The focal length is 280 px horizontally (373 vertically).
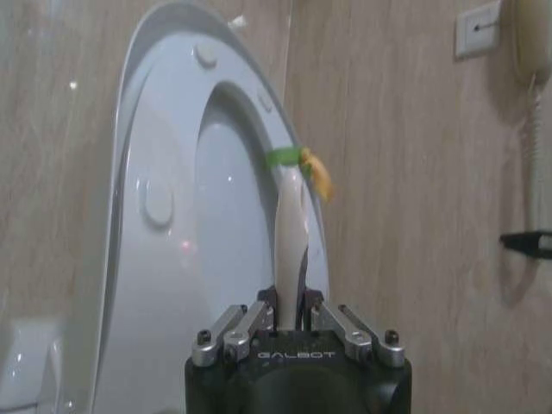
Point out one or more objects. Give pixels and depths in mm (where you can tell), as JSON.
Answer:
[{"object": "handle", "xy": [291, 220]}, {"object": "lid", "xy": [164, 207], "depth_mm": 268}]

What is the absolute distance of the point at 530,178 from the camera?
594mm

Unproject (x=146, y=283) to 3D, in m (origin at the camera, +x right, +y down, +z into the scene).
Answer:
(-0.110, 0.047, 0.233)

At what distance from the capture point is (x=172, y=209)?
277 millimetres

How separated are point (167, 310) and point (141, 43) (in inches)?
9.19

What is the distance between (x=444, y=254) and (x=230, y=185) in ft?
1.786

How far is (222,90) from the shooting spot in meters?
0.436

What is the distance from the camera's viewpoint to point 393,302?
72.6 cm

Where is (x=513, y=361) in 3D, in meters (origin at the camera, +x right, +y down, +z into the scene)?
(0.489, 0.237, 0.567)

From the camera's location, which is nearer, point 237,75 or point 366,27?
point 237,75

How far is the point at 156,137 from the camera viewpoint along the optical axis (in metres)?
0.295

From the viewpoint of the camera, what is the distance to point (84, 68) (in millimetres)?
517

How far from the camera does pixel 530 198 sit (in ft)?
1.925

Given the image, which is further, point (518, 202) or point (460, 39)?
point (460, 39)

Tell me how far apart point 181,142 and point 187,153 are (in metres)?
0.011

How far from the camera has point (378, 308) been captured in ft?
2.454

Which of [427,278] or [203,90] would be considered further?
[427,278]

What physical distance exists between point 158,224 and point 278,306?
0.138m
